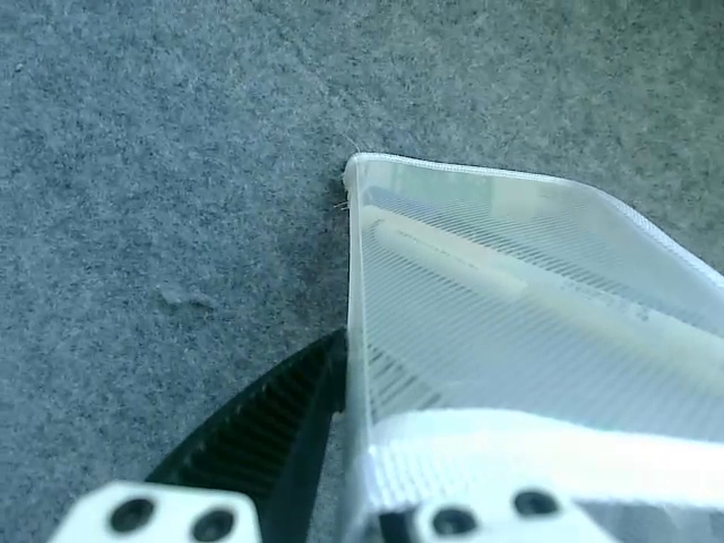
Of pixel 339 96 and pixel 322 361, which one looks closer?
pixel 322 361

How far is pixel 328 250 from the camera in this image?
26.5 centimetres

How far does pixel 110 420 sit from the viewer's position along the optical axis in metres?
0.263

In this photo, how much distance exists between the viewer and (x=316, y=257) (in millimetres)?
265

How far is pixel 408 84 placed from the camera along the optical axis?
0.873ft

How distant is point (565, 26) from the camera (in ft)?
0.879

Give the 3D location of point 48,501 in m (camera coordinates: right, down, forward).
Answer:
(-0.160, 0.119, 0.262)

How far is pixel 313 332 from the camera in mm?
264

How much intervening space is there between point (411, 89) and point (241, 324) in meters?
0.150

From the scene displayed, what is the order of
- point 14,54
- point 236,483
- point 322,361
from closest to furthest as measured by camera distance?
point 236,483 < point 322,361 < point 14,54

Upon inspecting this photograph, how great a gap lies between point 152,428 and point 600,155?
0.271 metres

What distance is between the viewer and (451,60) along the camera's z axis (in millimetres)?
267

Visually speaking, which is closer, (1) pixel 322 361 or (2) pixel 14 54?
(1) pixel 322 361

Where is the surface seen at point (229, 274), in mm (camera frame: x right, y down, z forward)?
(-68, 2, 264)

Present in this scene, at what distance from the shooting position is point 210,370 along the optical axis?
10.40 inches

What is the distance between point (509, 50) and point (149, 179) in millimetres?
198

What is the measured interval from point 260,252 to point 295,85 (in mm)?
88

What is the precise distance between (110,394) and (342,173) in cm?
16.4

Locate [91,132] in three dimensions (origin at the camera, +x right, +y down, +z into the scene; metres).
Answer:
(-0.138, -0.070, 0.264)

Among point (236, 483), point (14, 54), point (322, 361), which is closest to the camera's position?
point (236, 483)

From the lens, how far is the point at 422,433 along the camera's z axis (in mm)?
96

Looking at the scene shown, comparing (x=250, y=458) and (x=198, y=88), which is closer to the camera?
(x=250, y=458)

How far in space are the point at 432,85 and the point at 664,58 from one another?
123mm
